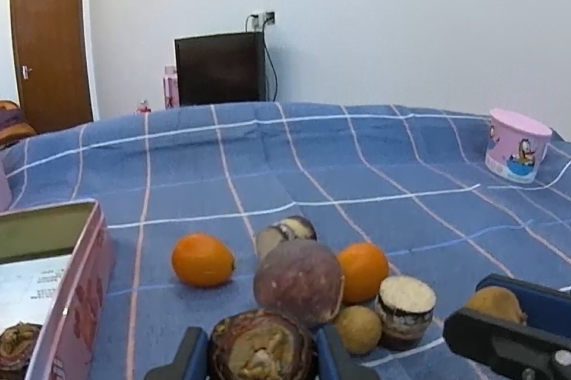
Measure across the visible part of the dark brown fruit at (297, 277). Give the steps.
True size: about 4.6 cm
Opposite edges: (260, 261), (341, 296)
Size in the image = sqrt((341 - 260)^2 + (296 - 261)^2) = 88 px
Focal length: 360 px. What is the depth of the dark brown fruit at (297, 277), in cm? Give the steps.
Distance from the camera = focal length * true size / size in the image = 360 * 4.6 / 88 = 18.8 cm
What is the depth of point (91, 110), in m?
3.91
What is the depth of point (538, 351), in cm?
8.9
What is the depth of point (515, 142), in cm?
39.4
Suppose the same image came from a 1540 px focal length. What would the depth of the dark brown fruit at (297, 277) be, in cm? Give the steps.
Distance from the camera = focal length * true size / size in the image = 1540 * 4.6 / 88 = 80.5 cm
